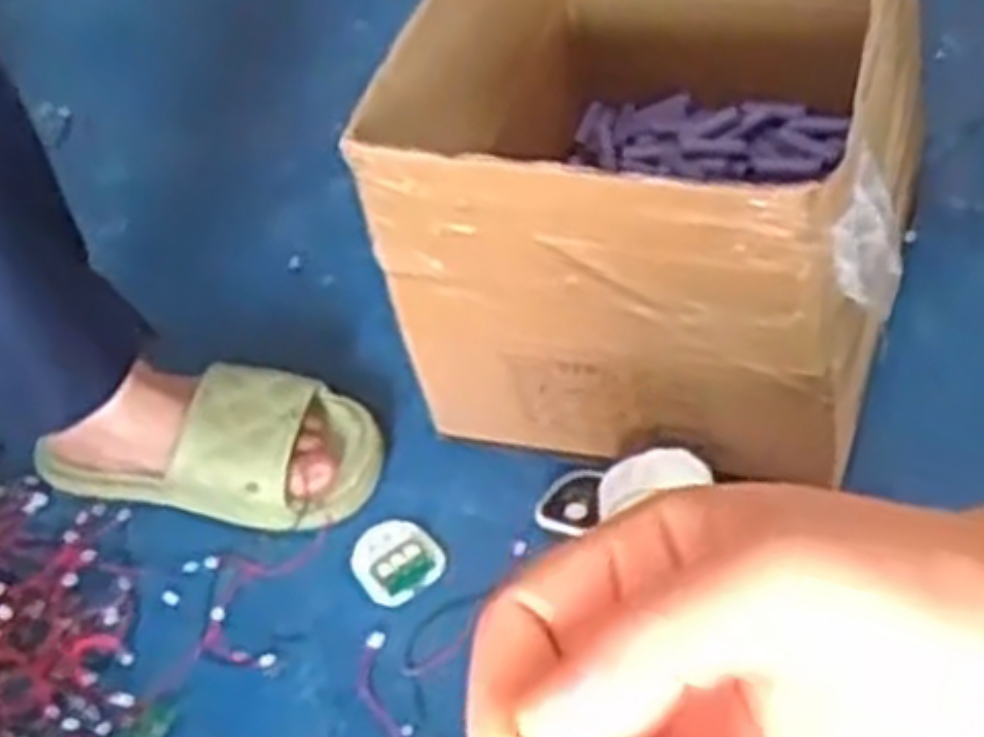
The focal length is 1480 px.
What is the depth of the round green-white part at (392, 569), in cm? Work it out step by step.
Edge pixels: (361, 588), (433, 536)
True size ~ 5.7 cm
Size in the image = sqrt((433 - 361)**2 + (588 - 536)**2) = 89 px
Depth = focal length * true size / size in the image = 1480 * 5.7 / 89 = 94.8 cm
